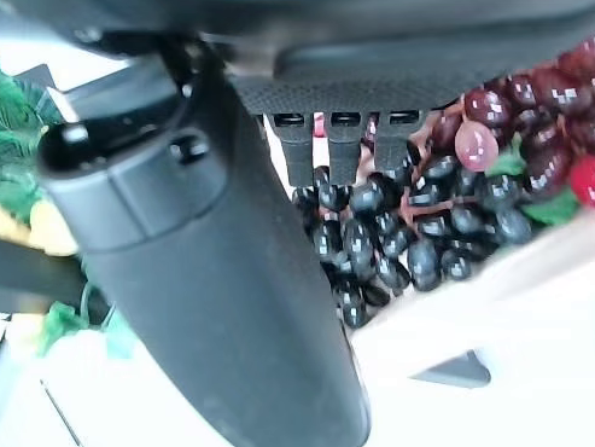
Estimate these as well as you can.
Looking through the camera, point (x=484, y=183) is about 20.5cm away.
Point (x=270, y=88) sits 7.5cm from the camera.
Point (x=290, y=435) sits 8.1cm from the camera.
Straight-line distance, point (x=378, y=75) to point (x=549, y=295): 15.9cm.
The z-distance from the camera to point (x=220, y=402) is 7.2cm.
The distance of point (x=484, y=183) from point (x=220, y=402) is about 19.0cm.
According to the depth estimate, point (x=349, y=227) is 23.9cm from the camera.
